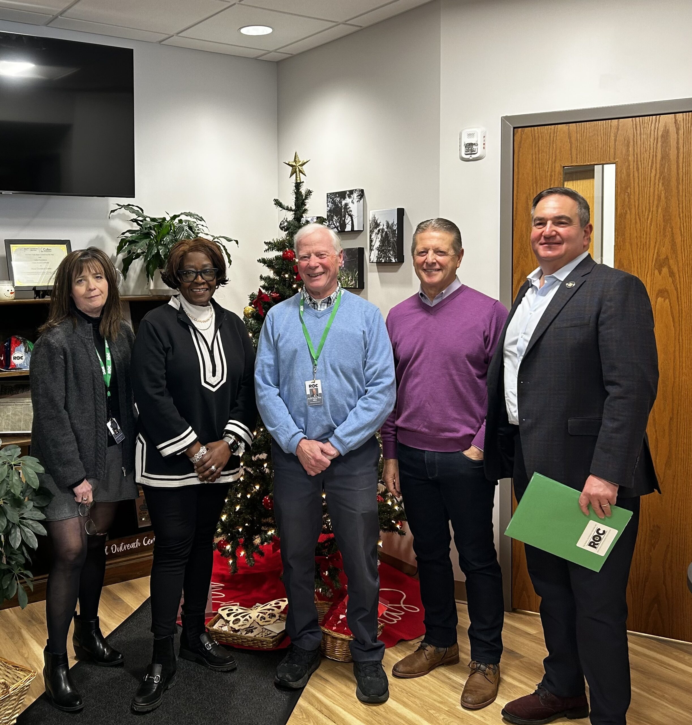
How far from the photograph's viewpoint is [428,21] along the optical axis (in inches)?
137

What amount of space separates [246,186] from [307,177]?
1.31 feet

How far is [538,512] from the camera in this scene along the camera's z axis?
2176mm

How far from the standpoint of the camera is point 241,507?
10.4 ft

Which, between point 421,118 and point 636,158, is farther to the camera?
point 421,118

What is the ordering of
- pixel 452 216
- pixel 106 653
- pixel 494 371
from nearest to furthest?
pixel 494 371
pixel 106 653
pixel 452 216

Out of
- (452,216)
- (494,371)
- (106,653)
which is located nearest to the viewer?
(494,371)

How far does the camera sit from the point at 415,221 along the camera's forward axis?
369cm

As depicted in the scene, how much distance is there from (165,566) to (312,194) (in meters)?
2.33

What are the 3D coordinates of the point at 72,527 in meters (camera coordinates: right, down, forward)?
(-0.93, 0.56, 2.52)

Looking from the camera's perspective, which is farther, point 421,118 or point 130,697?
point 421,118

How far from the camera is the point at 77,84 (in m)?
3.67

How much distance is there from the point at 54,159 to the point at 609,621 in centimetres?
320

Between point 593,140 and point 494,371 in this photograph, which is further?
point 593,140

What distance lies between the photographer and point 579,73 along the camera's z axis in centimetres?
301

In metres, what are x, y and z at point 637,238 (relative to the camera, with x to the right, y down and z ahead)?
(1.17, -0.50, 2.96)

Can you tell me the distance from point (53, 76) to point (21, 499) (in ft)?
7.38

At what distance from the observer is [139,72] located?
411 centimetres

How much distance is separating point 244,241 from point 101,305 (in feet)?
6.64

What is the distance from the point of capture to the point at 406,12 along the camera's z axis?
11.9 ft

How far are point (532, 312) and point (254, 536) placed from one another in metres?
1.61

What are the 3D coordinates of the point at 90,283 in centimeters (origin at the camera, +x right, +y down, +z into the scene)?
(-89, -27, 256)

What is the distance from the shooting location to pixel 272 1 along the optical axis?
3.43 meters
